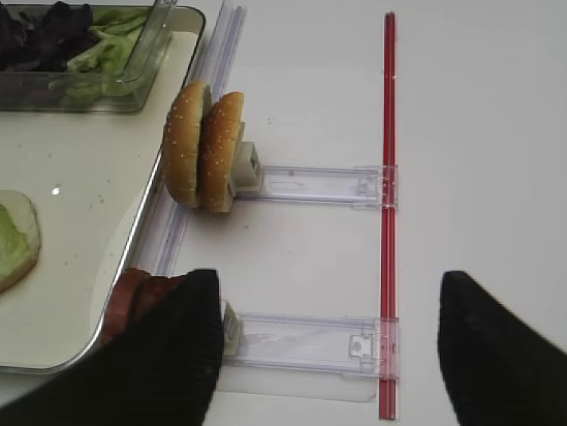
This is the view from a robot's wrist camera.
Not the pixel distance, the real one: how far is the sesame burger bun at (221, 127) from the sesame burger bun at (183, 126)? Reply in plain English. Just about 2.6 cm.
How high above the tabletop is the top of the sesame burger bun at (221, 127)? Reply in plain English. It reaches 8.1 cm.
